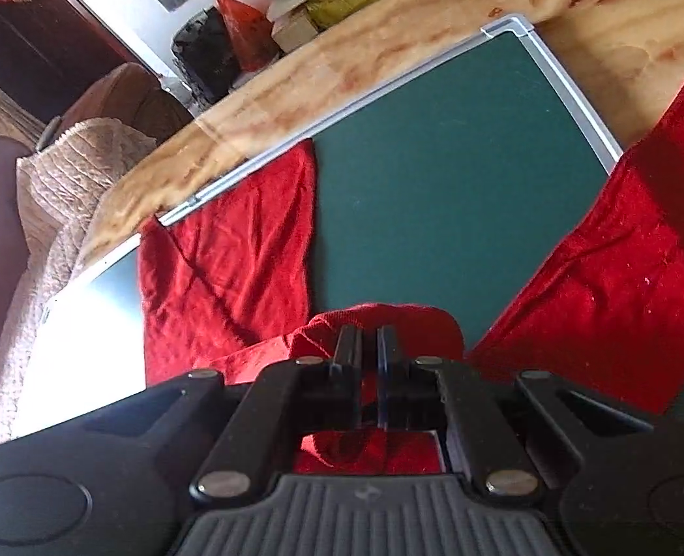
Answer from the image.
1. How far off is pixel (86, 8) from whoever took this picture (metres)? A rough figure will do.
Around 2.0 m.
2. Which is at a greater distance from the camera, pixel (286, 32) or pixel (79, 237)?
I think pixel (286, 32).
3. What depth does the camera see pixel (174, 24) at (metres)? A rough figure will do.
Maybe 2.0 m.
4. Distance from camera to pixel (594, 69): does it exceed 0.62 m? Yes or no?
no
